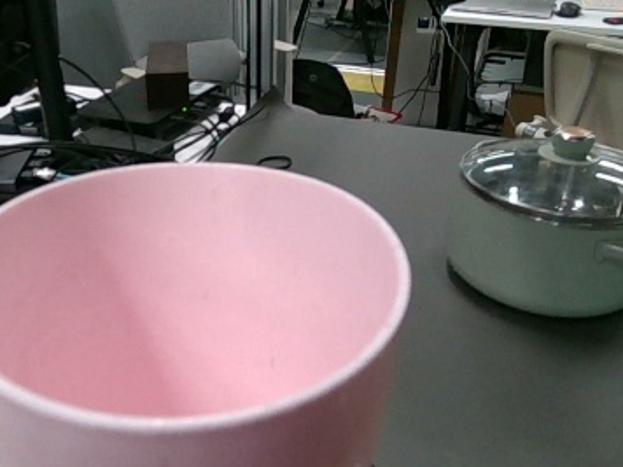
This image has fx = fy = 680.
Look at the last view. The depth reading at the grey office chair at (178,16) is 221.0 cm.
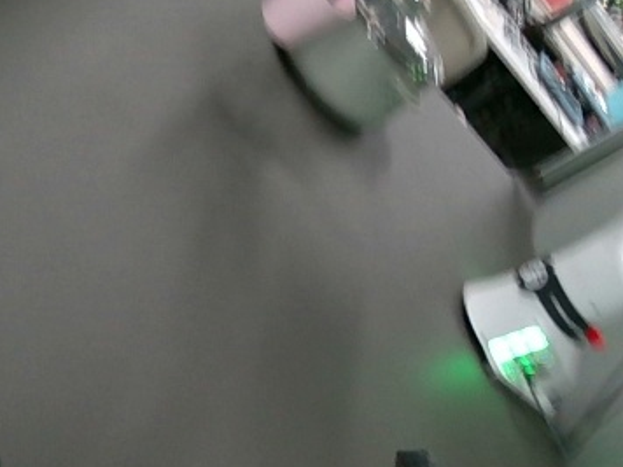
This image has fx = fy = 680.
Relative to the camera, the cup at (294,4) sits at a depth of 98.8 cm.
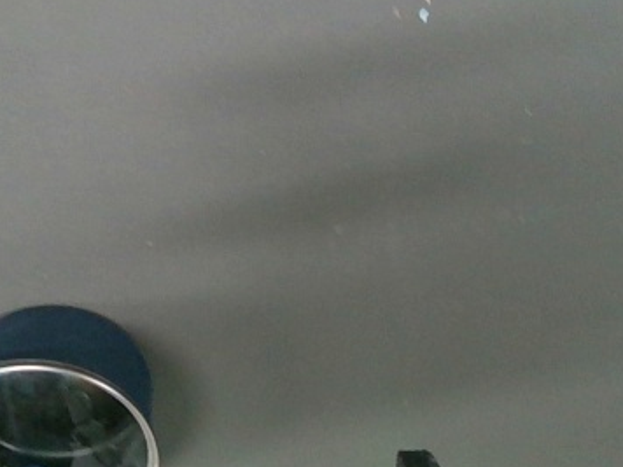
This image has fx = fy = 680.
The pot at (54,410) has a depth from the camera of 46.1 cm.
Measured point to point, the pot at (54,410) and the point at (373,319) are 26.1 cm apart.
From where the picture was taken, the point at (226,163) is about 49.0 cm away.
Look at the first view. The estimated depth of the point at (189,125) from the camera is 125.9 cm.
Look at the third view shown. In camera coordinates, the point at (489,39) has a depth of 48.6 cm.
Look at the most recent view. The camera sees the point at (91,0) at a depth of 42.7 cm.
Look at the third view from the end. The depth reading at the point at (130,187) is 12.8 cm.
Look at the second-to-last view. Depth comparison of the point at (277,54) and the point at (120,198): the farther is the point at (277,54).
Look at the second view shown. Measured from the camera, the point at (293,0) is 99.2 cm away.
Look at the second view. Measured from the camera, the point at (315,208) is 87.0 cm away.
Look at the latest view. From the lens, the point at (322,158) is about 50.1 cm away.
